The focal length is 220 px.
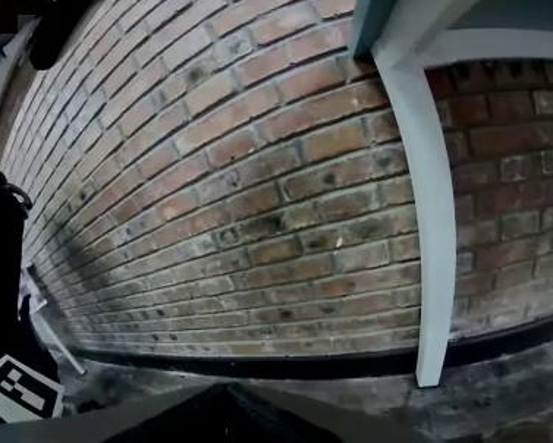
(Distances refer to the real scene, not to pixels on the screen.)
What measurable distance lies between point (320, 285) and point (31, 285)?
142.9 cm

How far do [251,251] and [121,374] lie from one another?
102.1cm

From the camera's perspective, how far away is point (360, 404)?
1.500 ft

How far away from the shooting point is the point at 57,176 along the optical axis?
558 millimetres

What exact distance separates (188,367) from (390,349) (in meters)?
0.708

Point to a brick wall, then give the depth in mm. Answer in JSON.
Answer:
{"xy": [254, 166], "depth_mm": 451}

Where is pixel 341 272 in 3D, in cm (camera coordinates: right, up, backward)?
(14.2, -10.5, -47.6)

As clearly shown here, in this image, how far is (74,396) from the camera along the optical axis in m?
0.629

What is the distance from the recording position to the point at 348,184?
42.8 cm

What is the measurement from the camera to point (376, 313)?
484 mm

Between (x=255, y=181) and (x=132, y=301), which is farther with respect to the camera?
(x=132, y=301)

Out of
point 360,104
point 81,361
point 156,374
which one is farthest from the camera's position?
point 81,361

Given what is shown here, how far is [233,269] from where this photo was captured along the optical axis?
527 millimetres

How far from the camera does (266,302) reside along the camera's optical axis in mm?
537

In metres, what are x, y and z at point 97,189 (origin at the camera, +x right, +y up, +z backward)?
(-0.520, 0.123, -0.540)

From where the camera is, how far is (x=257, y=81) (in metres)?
0.404

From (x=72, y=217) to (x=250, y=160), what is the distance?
2.241 ft

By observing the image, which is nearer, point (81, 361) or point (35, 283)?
point (35, 283)

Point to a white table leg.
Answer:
[434, 217]
